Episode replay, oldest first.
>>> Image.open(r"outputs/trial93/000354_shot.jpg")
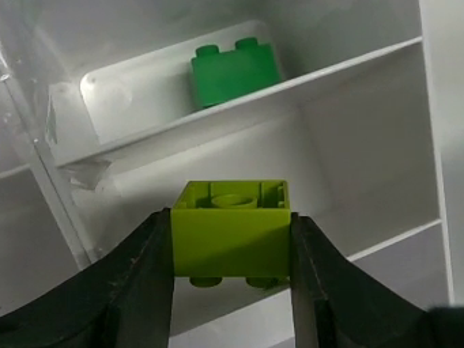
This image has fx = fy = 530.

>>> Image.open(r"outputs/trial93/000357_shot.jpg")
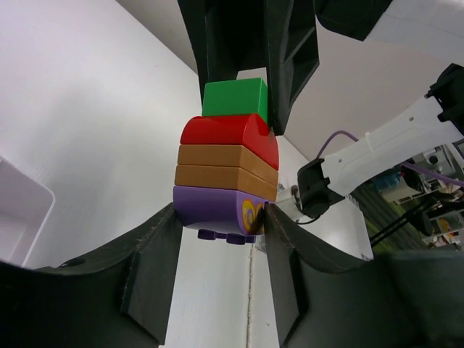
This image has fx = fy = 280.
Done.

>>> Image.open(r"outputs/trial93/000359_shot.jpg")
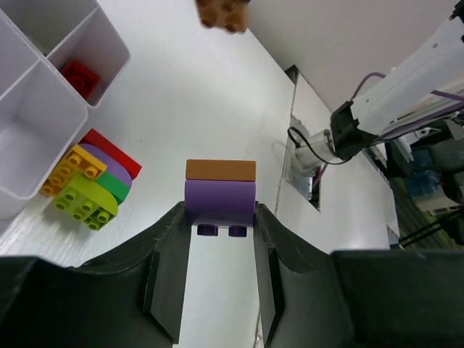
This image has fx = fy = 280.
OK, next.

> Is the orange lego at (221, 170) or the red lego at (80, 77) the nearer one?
The orange lego.
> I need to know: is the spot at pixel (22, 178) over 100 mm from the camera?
Yes.
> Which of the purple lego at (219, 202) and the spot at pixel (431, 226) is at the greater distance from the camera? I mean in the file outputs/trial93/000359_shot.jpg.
The spot at pixel (431, 226).
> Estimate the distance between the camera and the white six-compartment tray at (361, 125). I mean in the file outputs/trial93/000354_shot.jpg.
183 mm.
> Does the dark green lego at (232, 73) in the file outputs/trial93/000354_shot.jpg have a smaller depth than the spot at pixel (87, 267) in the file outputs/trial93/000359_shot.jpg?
No.
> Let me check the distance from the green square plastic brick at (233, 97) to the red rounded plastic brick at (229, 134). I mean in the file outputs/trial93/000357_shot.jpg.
28 mm.
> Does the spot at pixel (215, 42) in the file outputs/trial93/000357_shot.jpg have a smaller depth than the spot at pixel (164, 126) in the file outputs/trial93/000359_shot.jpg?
Yes.
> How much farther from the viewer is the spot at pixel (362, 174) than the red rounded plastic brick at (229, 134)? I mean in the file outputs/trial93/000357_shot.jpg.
334 mm.
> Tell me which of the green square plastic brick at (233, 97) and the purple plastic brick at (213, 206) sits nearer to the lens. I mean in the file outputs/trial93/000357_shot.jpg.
The purple plastic brick.
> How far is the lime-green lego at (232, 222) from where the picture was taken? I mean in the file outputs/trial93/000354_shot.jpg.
138 mm.
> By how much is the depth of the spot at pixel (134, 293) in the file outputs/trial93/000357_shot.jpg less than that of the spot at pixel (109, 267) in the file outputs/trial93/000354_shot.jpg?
26 mm.
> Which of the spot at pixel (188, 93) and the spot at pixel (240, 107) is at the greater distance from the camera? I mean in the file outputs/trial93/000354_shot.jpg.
The spot at pixel (188, 93).
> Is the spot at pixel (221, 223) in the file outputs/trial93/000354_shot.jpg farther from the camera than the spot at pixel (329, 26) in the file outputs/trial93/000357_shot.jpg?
No.
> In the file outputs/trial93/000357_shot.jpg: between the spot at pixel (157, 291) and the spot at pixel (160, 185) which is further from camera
The spot at pixel (160, 185).
